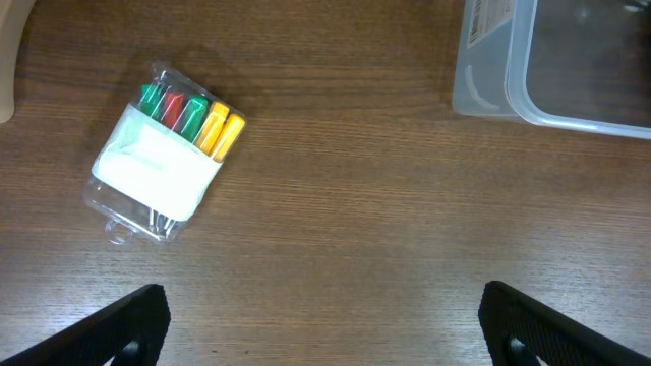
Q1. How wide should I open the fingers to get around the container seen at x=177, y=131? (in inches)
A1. 2.7 inches.

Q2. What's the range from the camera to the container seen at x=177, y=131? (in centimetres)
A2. 21.8 centimetres.

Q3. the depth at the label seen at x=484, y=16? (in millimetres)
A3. 207 millimetres.

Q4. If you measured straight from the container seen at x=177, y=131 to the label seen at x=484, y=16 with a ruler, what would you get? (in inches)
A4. 8.3 inches.

